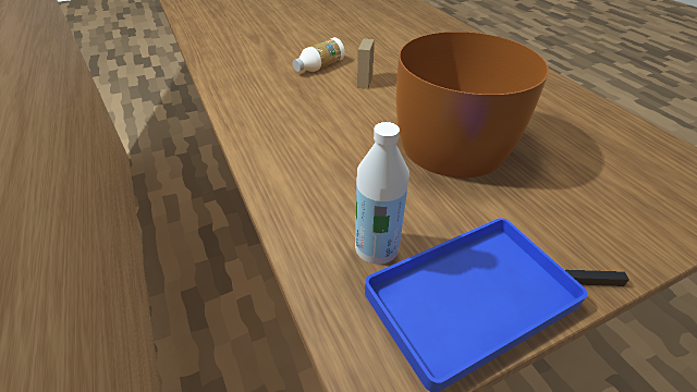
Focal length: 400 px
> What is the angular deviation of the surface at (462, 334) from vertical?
90°.
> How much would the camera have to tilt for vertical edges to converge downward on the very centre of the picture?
47°.
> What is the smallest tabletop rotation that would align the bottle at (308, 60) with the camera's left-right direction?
46°.
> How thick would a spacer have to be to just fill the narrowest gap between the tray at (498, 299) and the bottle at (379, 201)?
24 mm.
